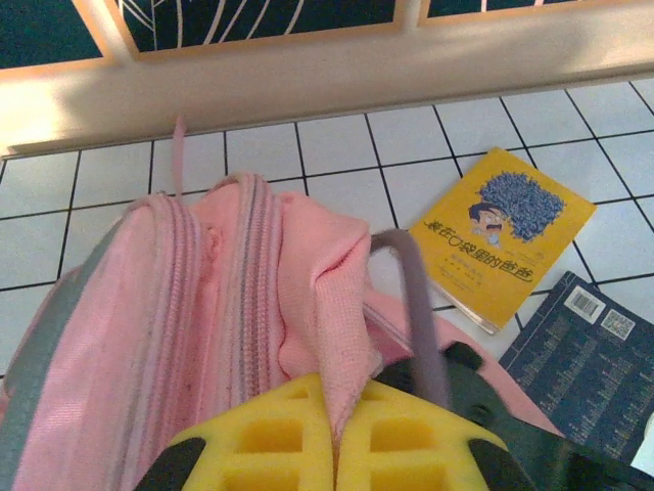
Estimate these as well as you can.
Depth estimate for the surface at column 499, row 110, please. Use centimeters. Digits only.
57
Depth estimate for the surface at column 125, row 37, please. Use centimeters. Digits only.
46
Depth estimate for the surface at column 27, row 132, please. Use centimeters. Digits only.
54
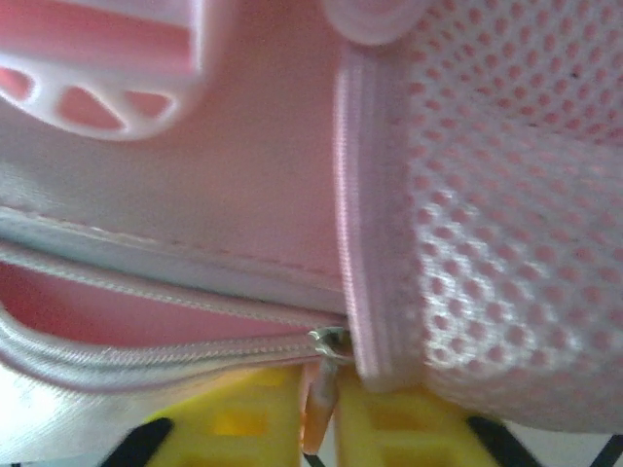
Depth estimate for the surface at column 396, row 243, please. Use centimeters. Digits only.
6
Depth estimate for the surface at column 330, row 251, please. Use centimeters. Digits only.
7
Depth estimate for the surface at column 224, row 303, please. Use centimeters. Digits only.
8
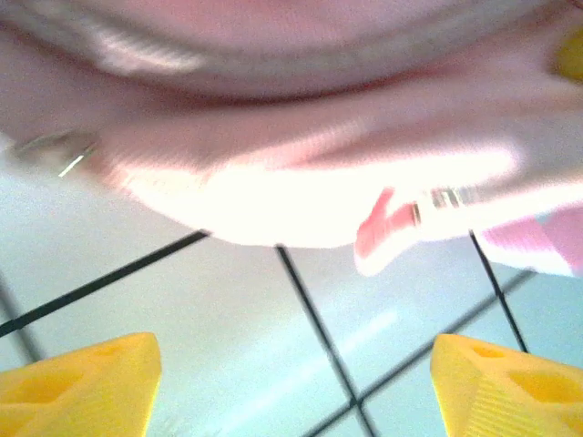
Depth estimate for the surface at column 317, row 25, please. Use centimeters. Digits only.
6
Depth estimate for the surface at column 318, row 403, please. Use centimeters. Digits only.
16
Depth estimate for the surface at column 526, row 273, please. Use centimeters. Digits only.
20
